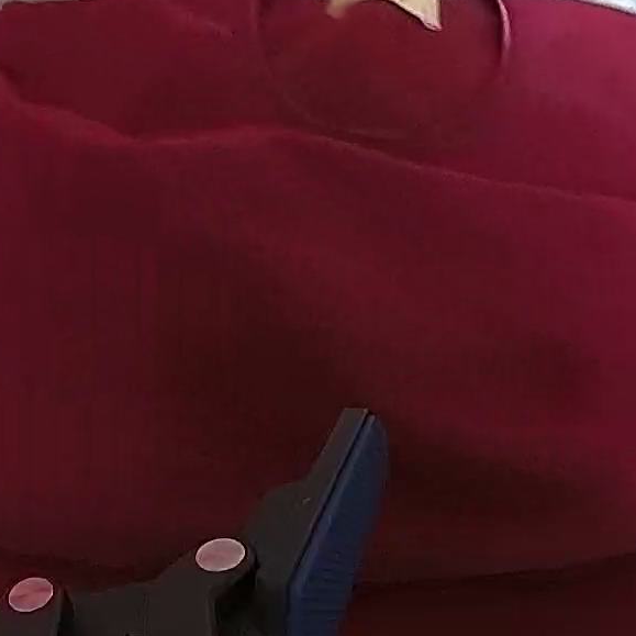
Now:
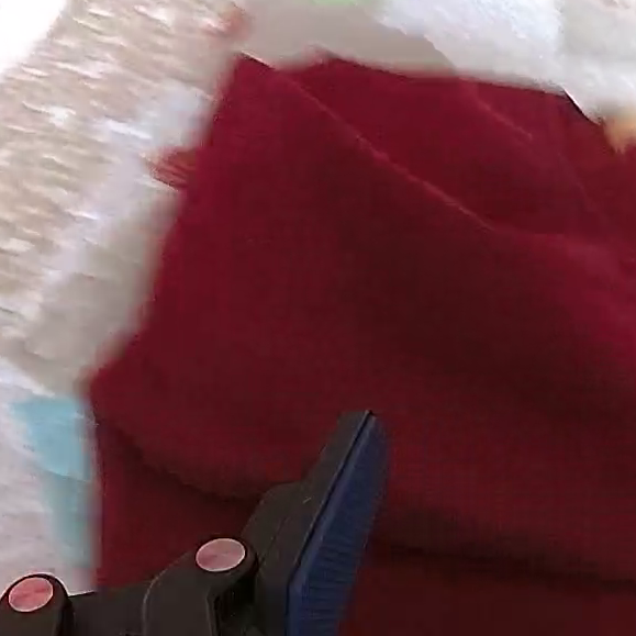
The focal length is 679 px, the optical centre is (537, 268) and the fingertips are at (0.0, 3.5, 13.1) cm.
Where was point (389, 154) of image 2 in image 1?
[38, 95]
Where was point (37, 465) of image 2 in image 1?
out of view
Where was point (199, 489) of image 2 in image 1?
out of view
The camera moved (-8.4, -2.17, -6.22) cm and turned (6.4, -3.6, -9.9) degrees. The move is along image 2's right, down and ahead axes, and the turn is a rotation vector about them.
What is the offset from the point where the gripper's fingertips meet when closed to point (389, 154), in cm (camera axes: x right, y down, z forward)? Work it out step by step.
Match in image 1: (38, 95)
Lens distortion: too large to triangulate
Estimated depth: about 25.9 cm
Right of the camera: about -5.8 cm
Down from the camera: about -4.5 cm
Offset = (right, down, depth) - fingertips = (-5.8, -4.5, 25.9) - (0.0, 3.5, 13.1) = (-5.8, -8.0, 12.8) cm
Between the fingers? no
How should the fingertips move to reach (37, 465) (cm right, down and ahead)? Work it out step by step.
Match in image 1: out of view, so can't triangulate
Estimated depth: about 15.2 cm
Right of the camera: about -14.6 cm
Down from the camera: about 5.7 cm
Offset = (right, down, depth) - fingertips = (-14.6, 5.7, 15.2) - (0.0, 3.5, 13.1) = (-14.6, 2.2, 2.1) cm
Between the fingers? no
